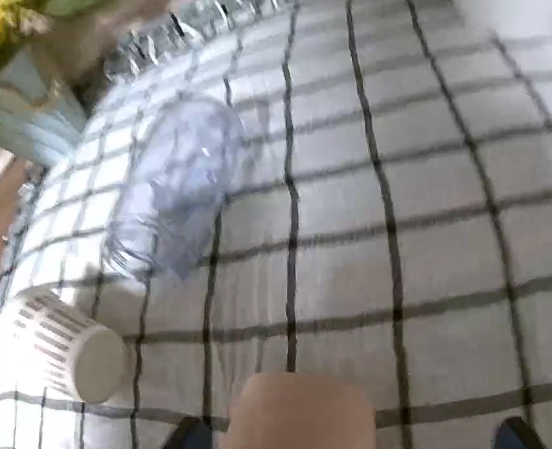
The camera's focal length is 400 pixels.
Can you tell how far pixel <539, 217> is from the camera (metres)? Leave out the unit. 0.184
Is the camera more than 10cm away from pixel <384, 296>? Yes.
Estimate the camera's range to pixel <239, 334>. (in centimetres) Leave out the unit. 22.5
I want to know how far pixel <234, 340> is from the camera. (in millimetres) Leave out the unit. 224
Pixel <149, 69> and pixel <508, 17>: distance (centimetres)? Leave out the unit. 42.9
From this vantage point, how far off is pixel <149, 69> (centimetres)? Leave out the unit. 50.2
